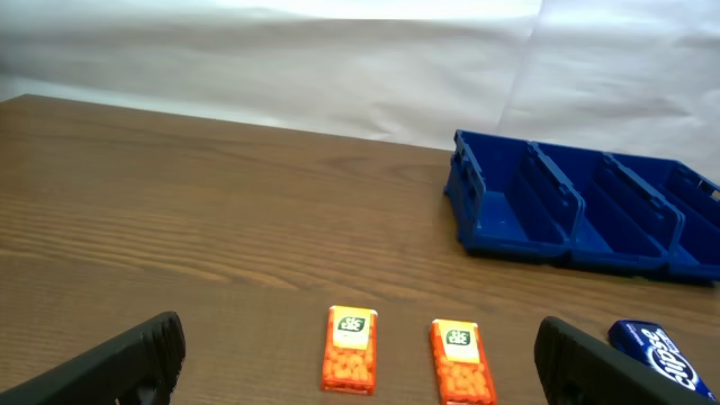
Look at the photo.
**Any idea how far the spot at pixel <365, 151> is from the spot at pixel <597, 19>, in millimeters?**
362mm

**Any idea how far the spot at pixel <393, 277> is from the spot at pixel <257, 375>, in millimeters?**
150mm

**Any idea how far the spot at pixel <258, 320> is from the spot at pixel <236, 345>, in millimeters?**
27mm

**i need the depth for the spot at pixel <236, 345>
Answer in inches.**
10.5in

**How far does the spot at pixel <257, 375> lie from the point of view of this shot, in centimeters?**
25.1cm

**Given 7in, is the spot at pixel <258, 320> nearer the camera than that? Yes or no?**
no

